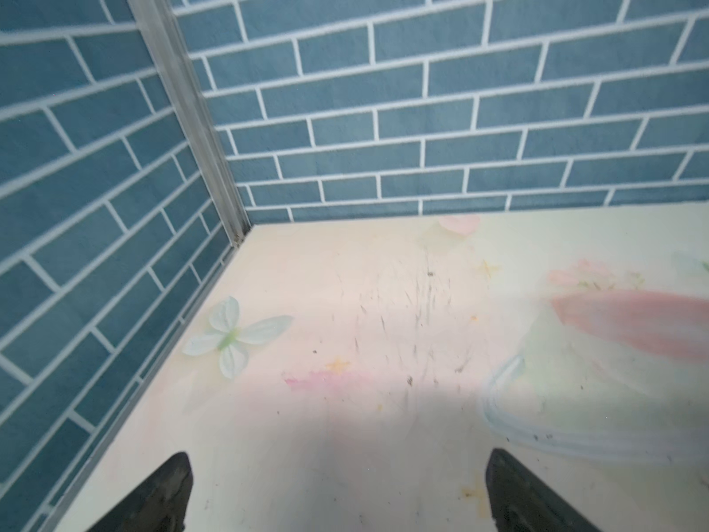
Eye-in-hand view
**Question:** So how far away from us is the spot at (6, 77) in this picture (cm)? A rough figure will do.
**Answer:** 23 cm or so.

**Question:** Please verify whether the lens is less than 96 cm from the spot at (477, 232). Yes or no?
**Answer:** yes

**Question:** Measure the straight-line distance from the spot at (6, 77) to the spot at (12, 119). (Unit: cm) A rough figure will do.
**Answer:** It's about 3 cm.

